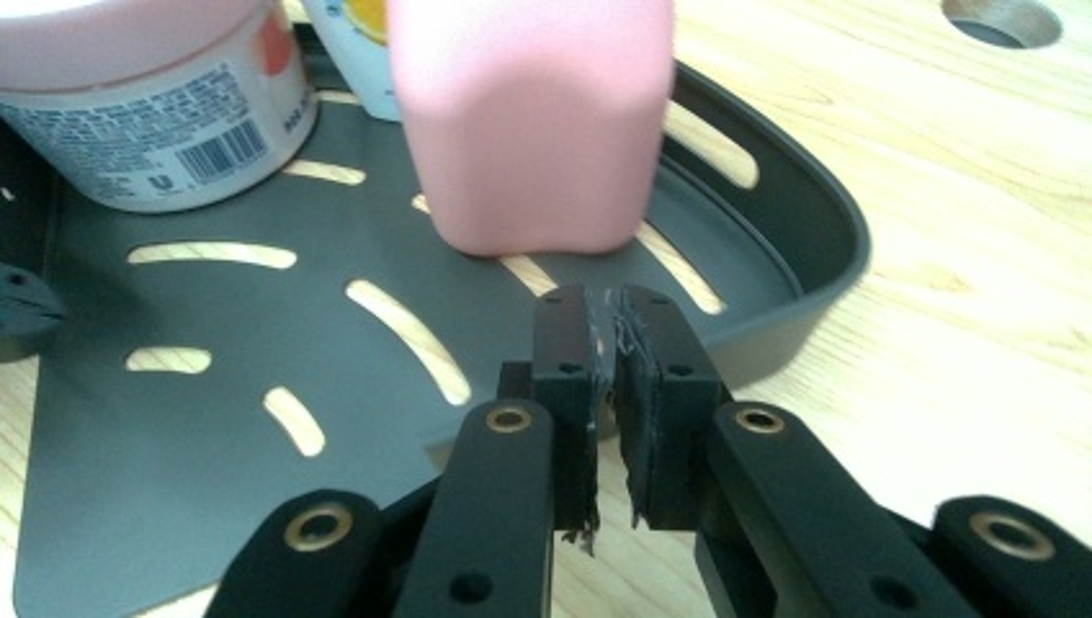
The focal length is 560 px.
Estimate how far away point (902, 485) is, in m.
0.144
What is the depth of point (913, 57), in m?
0.238
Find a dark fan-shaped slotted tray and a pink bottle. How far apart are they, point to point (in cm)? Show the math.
Dark fan-shaped slotted tray: at (166, 457), depth ≈ 14.6 cm
Pink bottle: at (531, 78), depth ≈ 12.6 cm
Gap across the image ≈ 13.3 cm
Depth gap = 14.6 − 12.6 = 2.0 cm
Distance = √(gap across the image² + depth gap²) = √(13.3² + 2.0²) = 13.4 cm
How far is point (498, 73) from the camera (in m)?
0.125
